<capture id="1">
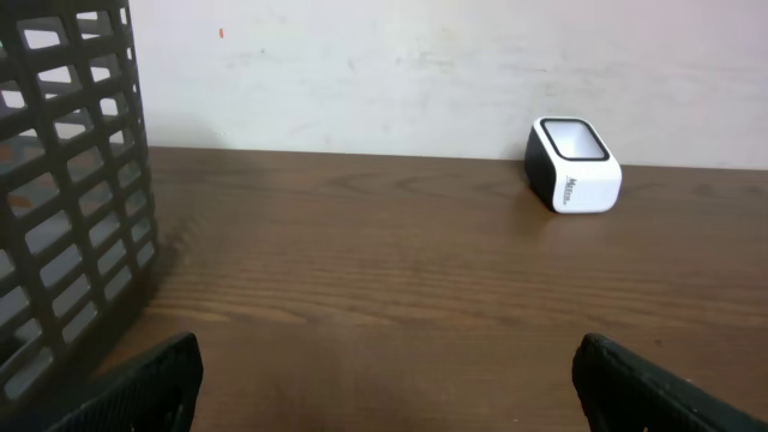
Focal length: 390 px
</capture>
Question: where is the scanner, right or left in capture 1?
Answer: right

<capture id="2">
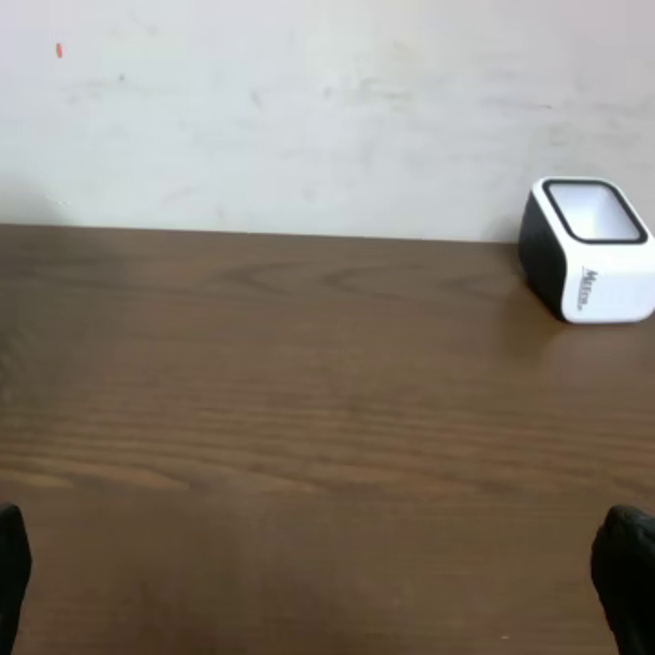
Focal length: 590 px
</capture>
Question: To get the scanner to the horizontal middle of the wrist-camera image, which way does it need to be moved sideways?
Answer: left

